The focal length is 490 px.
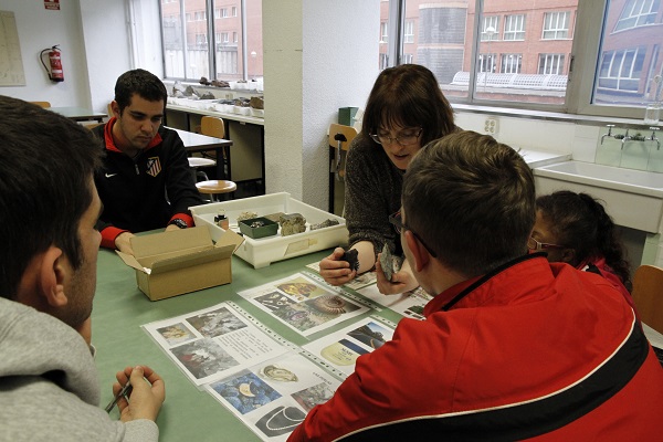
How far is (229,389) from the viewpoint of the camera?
96 centimetres

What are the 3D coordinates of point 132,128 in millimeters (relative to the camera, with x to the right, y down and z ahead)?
(-795, -368, 1942)

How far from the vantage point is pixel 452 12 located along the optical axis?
12.7 ft

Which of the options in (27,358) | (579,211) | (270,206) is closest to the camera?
(27,358)

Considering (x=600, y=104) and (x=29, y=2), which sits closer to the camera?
(x=600, y=104)

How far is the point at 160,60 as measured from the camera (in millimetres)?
7395

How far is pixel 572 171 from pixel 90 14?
658cm

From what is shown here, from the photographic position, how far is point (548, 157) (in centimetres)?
295

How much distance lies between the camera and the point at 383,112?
1544 millimetres

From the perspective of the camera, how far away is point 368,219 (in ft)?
5.51

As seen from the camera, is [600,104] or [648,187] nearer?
[648,187]

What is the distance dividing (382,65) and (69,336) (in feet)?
14.0

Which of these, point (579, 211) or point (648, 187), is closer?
point (579, 211)

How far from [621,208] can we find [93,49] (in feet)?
22.7

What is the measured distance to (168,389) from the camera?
0.96m

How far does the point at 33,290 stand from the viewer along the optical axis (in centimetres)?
60

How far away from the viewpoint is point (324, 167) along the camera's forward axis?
3.85 m

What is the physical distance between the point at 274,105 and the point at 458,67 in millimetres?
1512

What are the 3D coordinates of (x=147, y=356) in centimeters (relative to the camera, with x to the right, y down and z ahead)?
(-41, 30, 107)

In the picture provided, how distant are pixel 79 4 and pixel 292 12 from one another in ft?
15.3

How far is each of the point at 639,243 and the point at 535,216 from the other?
7.34 ft

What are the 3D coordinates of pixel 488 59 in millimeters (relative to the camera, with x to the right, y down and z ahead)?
(1202, -1235, 3719)

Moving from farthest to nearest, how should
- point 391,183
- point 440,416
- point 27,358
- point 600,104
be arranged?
point 600,104, point 391,183, point 440,416, point 27,358
